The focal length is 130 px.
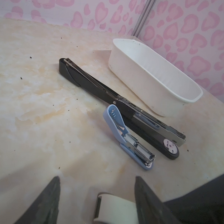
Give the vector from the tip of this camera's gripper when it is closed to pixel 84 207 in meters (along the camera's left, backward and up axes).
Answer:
(0.018, -0.043, -0.048)

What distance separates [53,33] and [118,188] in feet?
1.386

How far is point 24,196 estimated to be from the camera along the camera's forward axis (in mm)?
118

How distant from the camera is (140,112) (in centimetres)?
24.0

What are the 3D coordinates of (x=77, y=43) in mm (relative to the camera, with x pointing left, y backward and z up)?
(112, -394, 209)

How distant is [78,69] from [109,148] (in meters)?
0.156

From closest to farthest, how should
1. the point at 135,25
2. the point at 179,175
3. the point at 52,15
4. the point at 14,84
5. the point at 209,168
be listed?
the point at 14,84 < the point at 179,175 < the point at 209,168 < the point at 52,15 < the point at 135,25

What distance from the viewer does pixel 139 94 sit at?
0.320 metres

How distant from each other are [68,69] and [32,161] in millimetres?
175

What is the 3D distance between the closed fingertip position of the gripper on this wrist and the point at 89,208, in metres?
0.068

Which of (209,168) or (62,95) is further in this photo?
(209,168)

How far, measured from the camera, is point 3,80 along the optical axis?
0.621ft

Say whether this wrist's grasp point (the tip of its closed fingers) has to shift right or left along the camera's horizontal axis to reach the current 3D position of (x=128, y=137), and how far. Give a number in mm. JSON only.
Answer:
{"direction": "right", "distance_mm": 38}

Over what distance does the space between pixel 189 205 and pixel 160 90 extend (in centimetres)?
20.9

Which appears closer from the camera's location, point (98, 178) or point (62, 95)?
point (98, 178)

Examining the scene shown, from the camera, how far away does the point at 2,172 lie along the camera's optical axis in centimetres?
12.0

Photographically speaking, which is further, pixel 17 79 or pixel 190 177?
pixel 190 177

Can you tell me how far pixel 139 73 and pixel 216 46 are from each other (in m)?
0.519

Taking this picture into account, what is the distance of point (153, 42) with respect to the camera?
29.69 inches

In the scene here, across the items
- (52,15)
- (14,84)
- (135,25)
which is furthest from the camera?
(135,25)

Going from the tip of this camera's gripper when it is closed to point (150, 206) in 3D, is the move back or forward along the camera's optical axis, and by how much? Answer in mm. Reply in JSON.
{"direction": "back", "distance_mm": 24}

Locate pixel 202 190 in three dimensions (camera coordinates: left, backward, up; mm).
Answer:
(-69, -106, -56)

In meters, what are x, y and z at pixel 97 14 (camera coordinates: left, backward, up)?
(0.066, -0.543, 0.399)

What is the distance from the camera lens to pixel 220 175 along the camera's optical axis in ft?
0.354

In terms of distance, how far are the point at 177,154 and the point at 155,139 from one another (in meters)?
0.045

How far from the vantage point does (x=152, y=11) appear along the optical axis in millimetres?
718

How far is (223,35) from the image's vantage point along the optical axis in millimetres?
579
